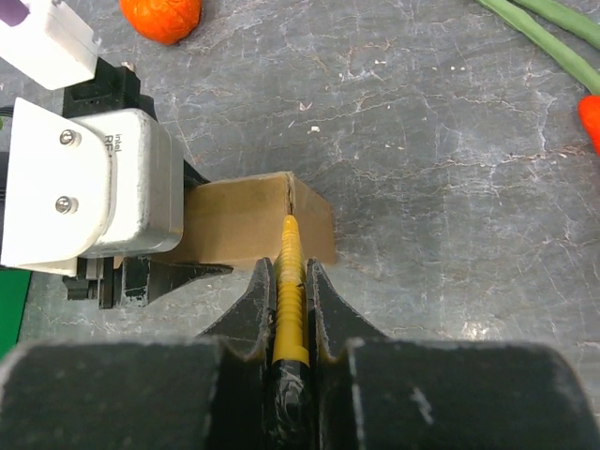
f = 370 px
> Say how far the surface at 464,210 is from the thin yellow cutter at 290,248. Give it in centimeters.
About 16.8cm
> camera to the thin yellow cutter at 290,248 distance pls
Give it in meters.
About 0.153m
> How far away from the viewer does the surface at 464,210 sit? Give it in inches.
About 10.4in
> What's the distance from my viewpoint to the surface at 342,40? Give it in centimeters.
About 31.9cm
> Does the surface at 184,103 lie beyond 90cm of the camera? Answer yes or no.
No
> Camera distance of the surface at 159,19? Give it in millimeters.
About 342mm
